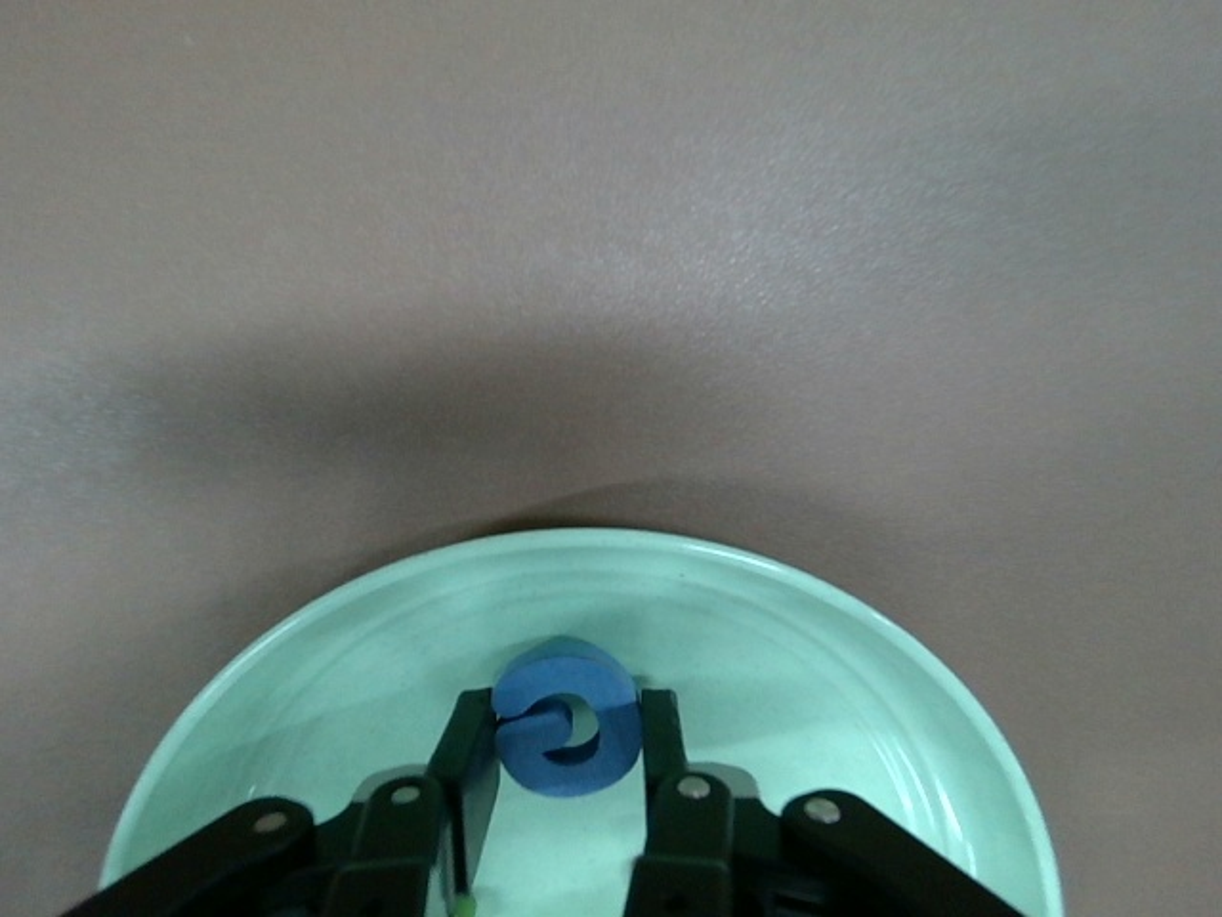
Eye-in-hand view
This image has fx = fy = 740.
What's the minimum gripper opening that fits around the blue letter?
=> I'd say 2.8 centimetres.
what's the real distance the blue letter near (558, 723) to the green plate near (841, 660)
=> roughly 6.2 centimetres
